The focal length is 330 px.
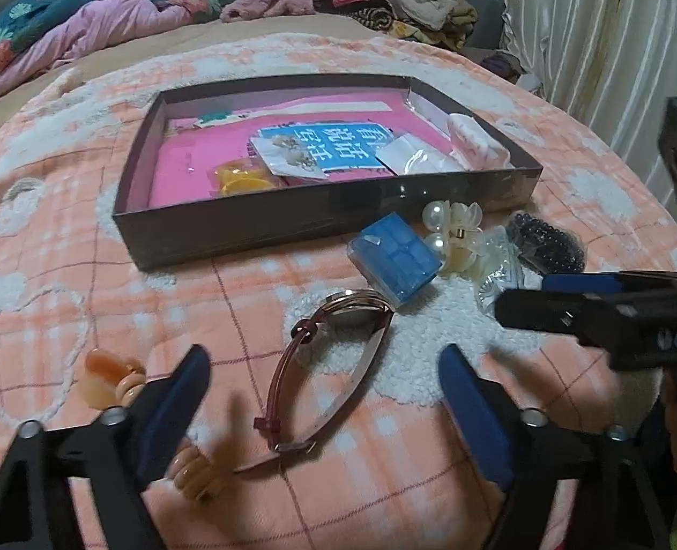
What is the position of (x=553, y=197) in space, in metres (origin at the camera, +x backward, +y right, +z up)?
(-0.266, 0.211, 0.073)

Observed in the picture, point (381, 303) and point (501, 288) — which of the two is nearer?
point (381, 303)

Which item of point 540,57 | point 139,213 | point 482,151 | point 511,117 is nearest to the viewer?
point 139,213

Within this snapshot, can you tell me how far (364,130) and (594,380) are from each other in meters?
0.281

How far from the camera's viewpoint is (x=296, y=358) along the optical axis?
149mm

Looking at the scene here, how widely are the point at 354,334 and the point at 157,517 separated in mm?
127

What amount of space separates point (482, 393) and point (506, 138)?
25.6cm

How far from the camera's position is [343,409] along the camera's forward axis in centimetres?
13.6

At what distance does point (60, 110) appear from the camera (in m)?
0.348

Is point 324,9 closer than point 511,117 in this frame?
No

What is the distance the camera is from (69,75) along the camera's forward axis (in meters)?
0.417

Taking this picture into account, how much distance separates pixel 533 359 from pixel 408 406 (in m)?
0.083

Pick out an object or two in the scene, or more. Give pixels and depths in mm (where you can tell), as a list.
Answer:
- orange hair clip (114,379): 113 mm
- blue case (395,259): 167 mm
- pearl hair clip (452,240): 186 mm
- brown-strap watch (323,374): 145 mm
- curtain (618,31)
- dark shallow box (216,232): 164 mm

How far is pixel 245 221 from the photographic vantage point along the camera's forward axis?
0.166 metres

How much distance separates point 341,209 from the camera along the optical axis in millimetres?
182

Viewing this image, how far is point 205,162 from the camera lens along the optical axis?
0.779 feet

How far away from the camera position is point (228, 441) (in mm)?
119

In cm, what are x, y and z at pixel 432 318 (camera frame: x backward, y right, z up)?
(-17.3, 5.1, -2.3)
